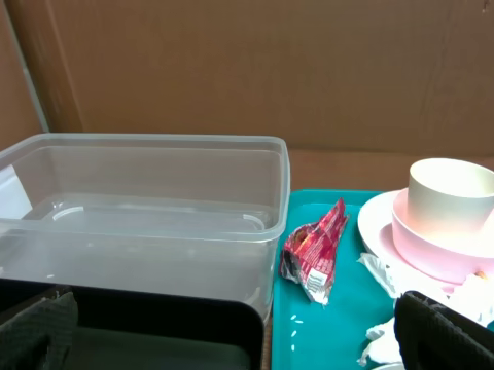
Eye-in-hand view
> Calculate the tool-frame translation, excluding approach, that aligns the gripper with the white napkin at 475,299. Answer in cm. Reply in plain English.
It's 18.3 cm to the right and 11.8 cm down in the gripper's frame.
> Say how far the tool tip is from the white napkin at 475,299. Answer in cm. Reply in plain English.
I'd put it at 24.8 cm.
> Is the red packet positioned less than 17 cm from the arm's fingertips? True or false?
False.
